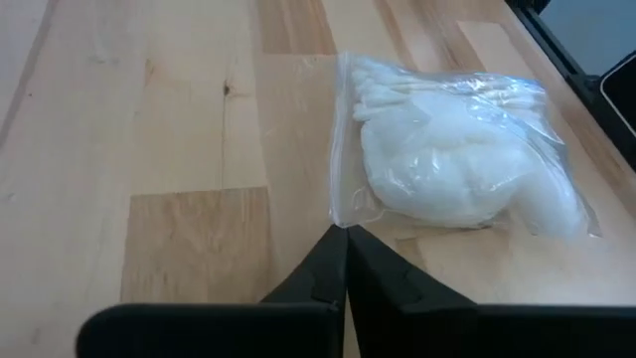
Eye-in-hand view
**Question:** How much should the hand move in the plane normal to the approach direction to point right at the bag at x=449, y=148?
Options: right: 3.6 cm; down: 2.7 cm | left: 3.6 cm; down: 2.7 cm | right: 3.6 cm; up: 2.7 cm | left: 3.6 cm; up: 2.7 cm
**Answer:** right: 3.6 cm; up: 2.7 cm

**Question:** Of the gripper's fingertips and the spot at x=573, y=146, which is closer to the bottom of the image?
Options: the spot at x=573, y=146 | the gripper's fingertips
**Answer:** the gripper's fingertips

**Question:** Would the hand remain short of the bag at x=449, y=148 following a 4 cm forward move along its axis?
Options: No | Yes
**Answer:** No

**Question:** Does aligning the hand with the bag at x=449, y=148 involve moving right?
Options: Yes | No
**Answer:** Yes

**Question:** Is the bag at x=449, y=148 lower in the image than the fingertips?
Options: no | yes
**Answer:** no

